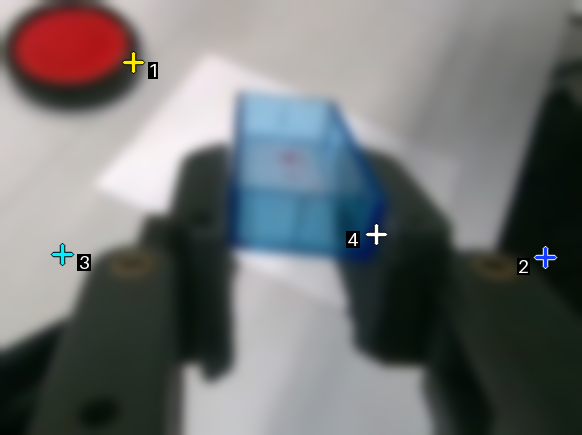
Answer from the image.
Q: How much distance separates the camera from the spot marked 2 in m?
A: 0.257
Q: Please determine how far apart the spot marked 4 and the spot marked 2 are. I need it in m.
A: 0.197
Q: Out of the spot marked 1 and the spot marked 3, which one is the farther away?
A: spot marked 1
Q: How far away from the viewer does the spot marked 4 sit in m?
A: 0.092
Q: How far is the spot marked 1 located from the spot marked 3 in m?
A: 0.109
